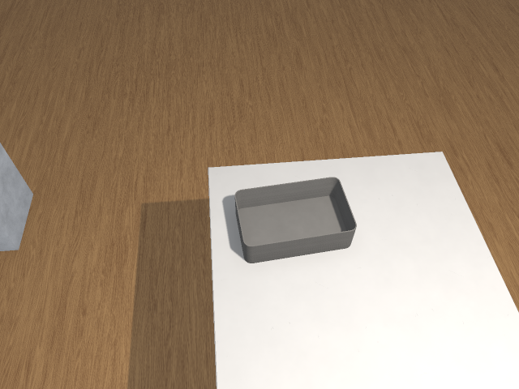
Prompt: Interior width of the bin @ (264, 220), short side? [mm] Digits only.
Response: 156

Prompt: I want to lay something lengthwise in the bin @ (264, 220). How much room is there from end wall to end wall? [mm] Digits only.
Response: 256

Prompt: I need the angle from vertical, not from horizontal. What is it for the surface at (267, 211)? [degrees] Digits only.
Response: 90

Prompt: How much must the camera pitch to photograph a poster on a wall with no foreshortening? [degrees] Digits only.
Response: 52

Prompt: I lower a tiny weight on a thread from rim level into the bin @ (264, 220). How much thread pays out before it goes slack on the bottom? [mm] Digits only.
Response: 74

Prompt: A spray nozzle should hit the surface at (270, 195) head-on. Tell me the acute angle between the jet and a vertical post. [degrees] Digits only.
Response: 90

